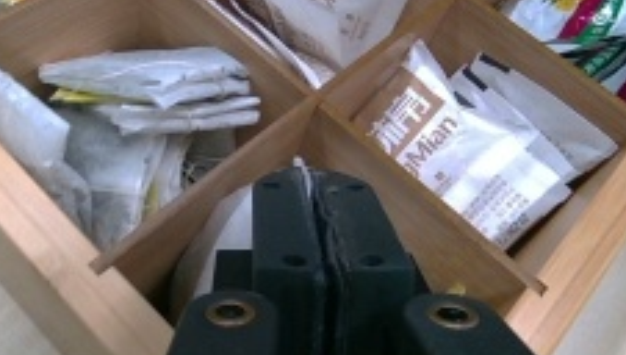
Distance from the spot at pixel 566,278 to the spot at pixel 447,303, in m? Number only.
0.083

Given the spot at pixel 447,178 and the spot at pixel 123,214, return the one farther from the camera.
spot at pixel 447,178

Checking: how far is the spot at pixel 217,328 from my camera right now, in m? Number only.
0.069

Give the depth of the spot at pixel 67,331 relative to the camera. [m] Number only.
0.139

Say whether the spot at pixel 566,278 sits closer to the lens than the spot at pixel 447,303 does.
no

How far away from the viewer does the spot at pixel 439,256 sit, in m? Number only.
0.158

